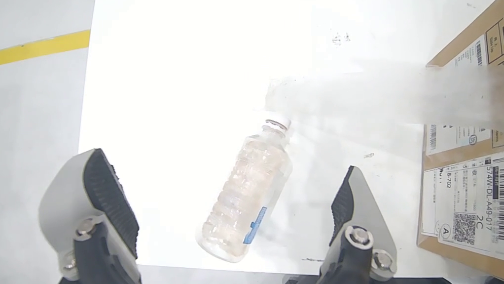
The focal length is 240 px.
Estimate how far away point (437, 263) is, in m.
0.266
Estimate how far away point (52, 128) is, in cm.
111.2
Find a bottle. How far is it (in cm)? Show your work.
Pixel: (249, 195)
Endpoints: (218, 256), (286, 118)
Apparent size = √((286 - 218)² + (256 - 118)²) = 154 px
True size ≈ 17.7 cm
Depth = focal length · true size / apparent size = 240 · 17.7 / 154 = 27.6 cm
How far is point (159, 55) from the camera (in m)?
0.375
